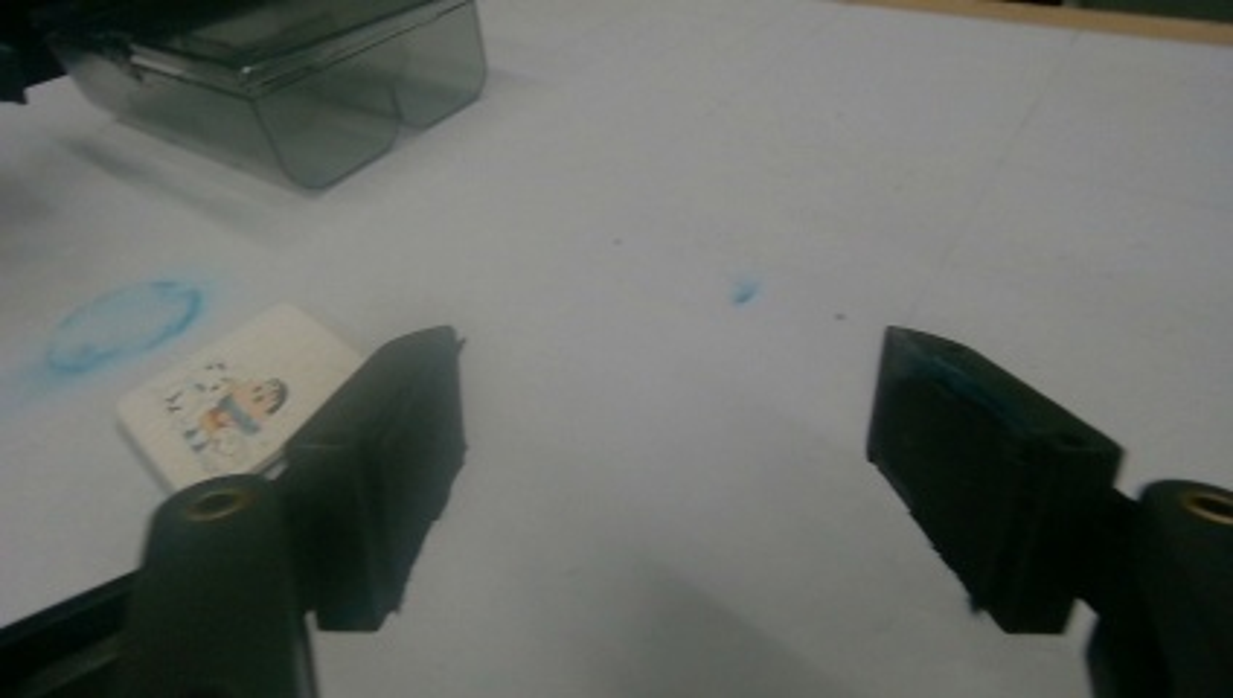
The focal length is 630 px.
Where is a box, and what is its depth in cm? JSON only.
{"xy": [280, 82], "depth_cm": 23.3}
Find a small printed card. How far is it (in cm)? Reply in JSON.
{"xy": [210, 417], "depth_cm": 17.9}
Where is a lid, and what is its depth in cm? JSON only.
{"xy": [170, 42], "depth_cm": 25.3}
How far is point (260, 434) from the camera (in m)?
0.173
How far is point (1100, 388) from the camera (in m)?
0.163
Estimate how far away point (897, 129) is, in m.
0.267
